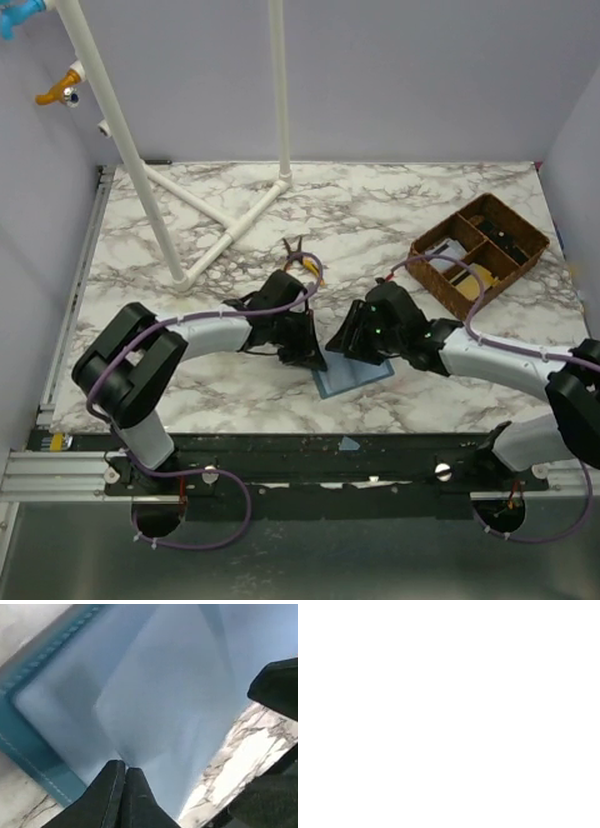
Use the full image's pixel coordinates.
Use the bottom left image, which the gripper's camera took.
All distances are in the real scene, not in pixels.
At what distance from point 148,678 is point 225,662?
4.4 cm

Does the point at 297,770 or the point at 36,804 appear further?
the point at 297,770

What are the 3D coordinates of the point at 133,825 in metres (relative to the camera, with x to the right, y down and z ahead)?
(-0.003, 0.023, 0.092)

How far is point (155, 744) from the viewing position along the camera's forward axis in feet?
0.543

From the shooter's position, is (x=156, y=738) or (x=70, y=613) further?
(x=156, y=738)

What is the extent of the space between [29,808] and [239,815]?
8.3 cm

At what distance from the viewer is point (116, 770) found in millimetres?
134

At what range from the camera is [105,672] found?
14.0cm

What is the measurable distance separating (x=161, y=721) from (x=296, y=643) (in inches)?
3.75

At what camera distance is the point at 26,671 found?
0.125 meters

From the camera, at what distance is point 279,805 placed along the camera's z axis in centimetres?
10.3

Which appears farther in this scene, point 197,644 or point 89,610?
point 197,644

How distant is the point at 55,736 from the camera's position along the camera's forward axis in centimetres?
13.8

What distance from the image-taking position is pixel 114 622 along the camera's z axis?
13.6 cm

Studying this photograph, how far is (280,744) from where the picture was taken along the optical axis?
0.296m

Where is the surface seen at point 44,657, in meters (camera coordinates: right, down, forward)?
(-0.030, -0.017, 0.127)

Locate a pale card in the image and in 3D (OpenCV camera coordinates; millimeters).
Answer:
(160, 700), at (4, -6, 161)

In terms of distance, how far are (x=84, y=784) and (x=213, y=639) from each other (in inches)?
2.83
